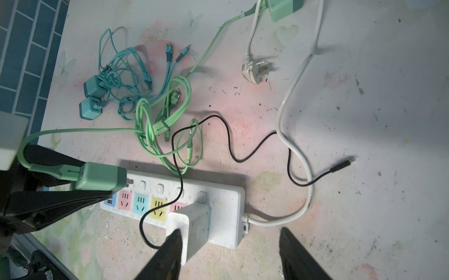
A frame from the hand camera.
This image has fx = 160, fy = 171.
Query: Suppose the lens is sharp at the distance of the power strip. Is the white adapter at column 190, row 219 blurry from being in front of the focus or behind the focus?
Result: in front of the focus
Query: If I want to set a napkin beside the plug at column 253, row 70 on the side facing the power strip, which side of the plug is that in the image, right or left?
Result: left
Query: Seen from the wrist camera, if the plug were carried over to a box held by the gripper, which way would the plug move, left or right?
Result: left
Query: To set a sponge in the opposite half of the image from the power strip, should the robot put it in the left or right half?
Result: right
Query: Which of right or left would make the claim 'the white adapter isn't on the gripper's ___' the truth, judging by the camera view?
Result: right
